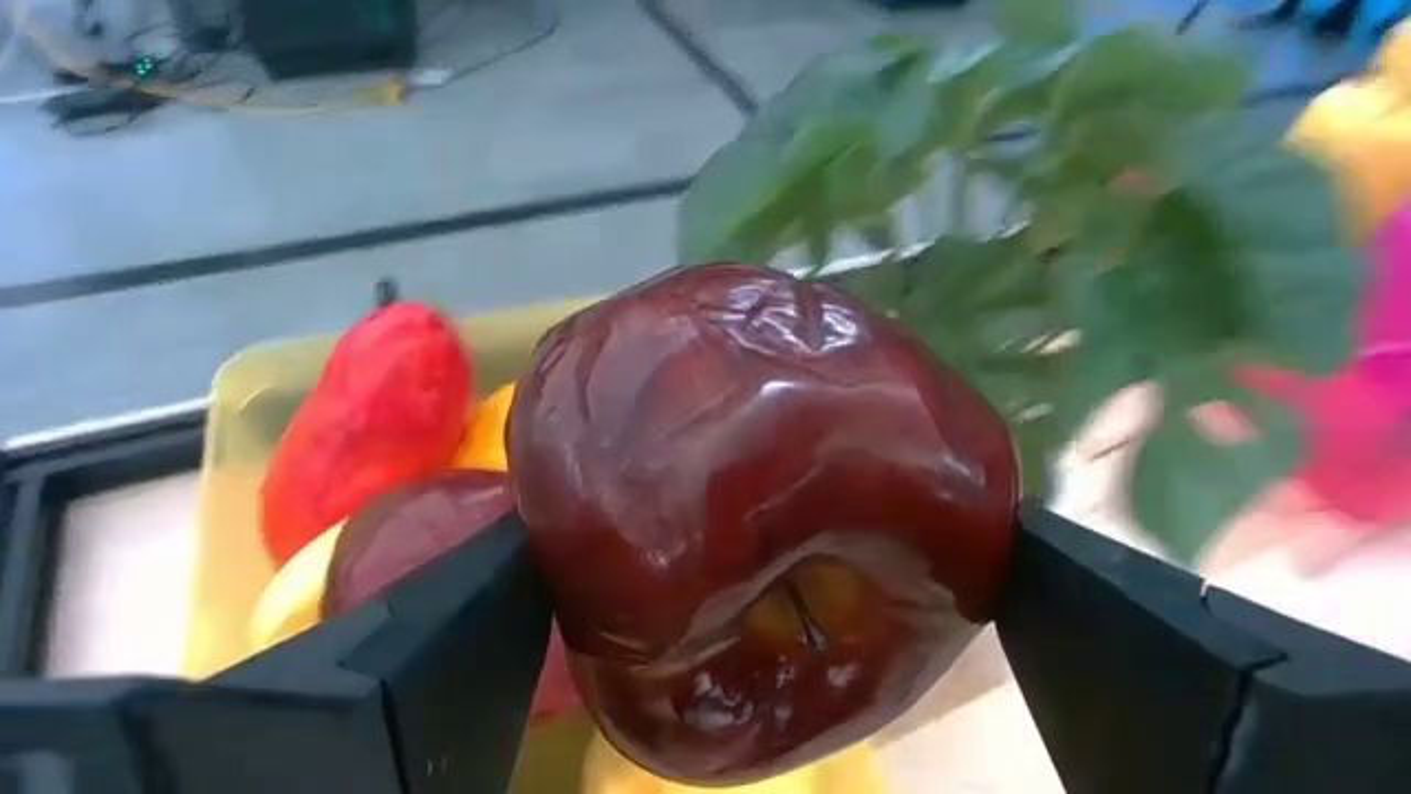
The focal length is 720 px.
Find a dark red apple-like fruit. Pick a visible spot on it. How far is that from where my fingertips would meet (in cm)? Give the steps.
Where the fingertips would meet: pixel (776, 528), depth ≈ 11.0 cm
Dark red apple-like fruit: pixel (766, 466), depth ≈ 8.0 cm
Forward = object depth - fingertip depth = 8.0 - 11.0 = -3.0 cm
Right of the fingertips ≈ -0.4 cm
Down from the fingertips ≈ -1.2 cm
Total distance = √(forward² + right² + down²) = √((-3.0)² + (-0.4)² + (-1.2)²) = 3.3 cm
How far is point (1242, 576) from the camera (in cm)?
35.3
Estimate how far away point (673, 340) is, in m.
0.09
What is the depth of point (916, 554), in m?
0.09
